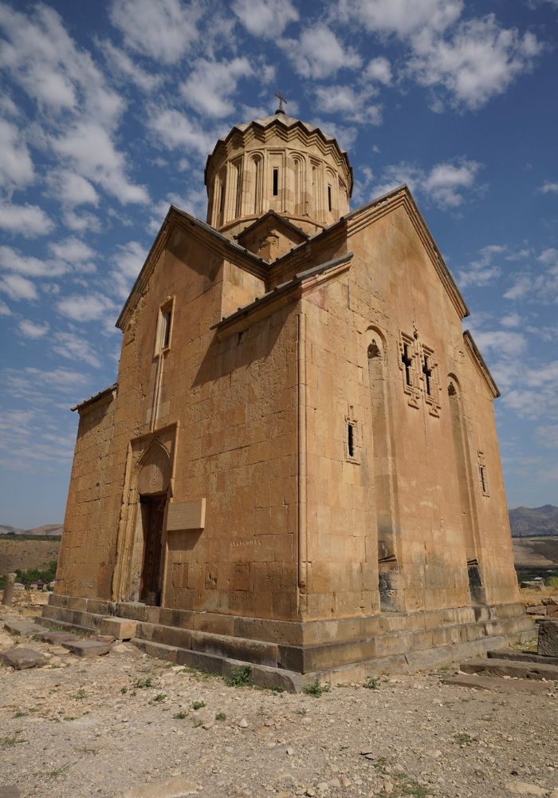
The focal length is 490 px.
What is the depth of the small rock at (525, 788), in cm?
282.4
